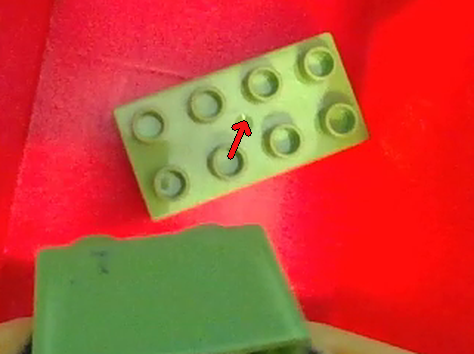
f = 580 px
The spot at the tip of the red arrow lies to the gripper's right.
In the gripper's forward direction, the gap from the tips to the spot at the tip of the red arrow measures 69 millimeters.
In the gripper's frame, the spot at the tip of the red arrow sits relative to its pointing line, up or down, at 8 millimeters up.
